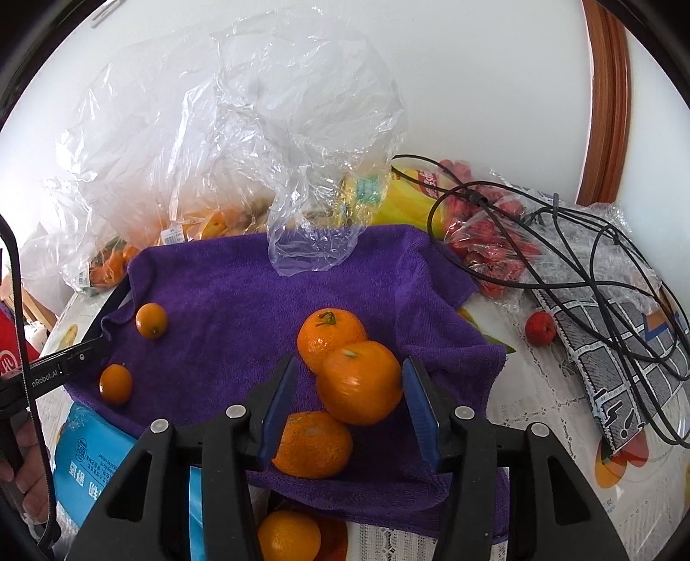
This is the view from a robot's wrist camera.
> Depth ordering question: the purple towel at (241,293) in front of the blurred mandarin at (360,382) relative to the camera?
No.
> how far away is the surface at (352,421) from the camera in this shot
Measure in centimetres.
It's about 11.4 cm away.
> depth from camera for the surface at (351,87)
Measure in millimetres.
About 121 mm.
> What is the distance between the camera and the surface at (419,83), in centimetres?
The depth is 25.6 cm.
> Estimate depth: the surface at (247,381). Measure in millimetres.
I'd say 171 mm.
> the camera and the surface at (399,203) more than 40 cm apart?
No.
